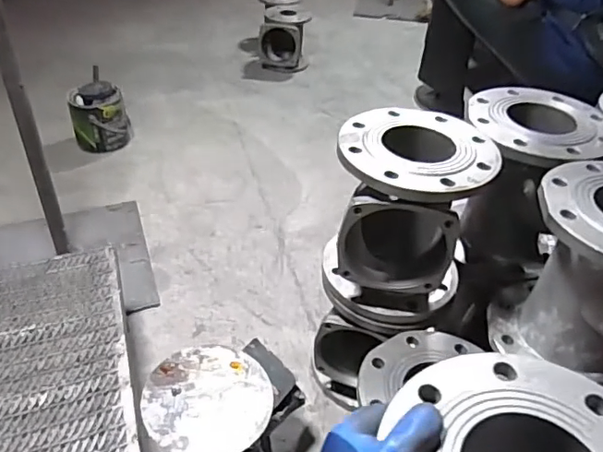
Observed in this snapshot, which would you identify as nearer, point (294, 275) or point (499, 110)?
point (499, 110)

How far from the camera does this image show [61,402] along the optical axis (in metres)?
0.725

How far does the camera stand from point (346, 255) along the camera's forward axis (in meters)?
0.755

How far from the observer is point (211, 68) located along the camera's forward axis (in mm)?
2052

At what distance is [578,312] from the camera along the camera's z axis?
27.31 inches

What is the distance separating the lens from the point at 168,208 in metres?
1.377

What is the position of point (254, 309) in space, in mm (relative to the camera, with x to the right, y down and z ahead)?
(-102, 180, 1145)

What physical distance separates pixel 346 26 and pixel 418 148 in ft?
6.177

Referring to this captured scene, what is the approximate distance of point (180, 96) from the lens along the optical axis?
6.130 ft

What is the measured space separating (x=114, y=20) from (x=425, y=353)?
2248 millimetres

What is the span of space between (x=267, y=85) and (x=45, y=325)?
1.378 m

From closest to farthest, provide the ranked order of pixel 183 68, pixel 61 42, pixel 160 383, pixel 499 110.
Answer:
1. pixel 160 383
2. pixel 499 110
3. pixel 183 68
4. pixel 61 42

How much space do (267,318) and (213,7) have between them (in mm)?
1950

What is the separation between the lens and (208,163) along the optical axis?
5.111ft

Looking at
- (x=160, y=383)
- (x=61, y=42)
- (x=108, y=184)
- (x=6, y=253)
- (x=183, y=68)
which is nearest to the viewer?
(x=160, y=383)

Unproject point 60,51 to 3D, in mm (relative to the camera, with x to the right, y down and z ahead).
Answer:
(-1011, -734, 2183)

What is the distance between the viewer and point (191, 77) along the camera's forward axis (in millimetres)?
1991

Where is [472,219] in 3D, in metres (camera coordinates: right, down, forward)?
(0.291, -0.012, 0.928)

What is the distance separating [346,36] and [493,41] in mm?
1014

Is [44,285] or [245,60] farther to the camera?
[245,60]

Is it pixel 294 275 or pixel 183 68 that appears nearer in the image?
pixel 294 275

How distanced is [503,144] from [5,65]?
0.808 metres

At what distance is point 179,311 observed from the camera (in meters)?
1.123
